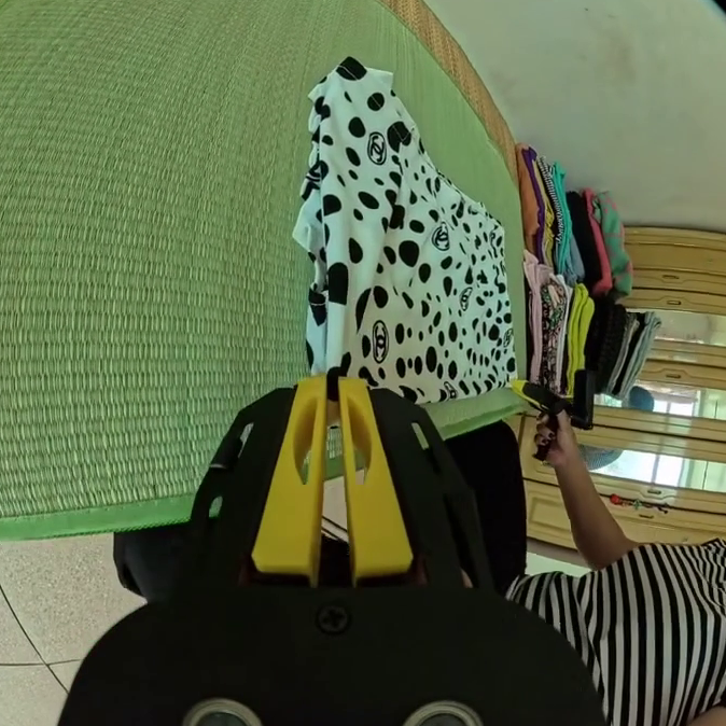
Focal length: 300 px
Q: Let me know the depth of point (218, 131). [millimetres] Just the number.
A: 171
Q: Is point (446, 137) or is the mat at (82, 241) the farther one from the camera?
A: point (446, 137)
Q: I'd like the distance from the camera to point (215, 416). [millimetres] Just the number.
A: 178
Q: From the camera's point of view, how much farther is point (172, 330) than point (124, 311) in millimetres? Just the number.
A: 22
Q: how far between point (215, 416) and the mat at (82, 241)
[millimetres] Just the number.
A: 136
Q: Tell me how far it is between point (446, 137) and point (172, 330). [millimetres] Just the number.
A: 554
Q: Checking: how far is point (220, 186) from my camera right now in millimetres? Just the number.
A: 179
Q: Is the gap between the camera and point (192, 393) smaller than 400 mm? Reply YES or NO.
A: YES.
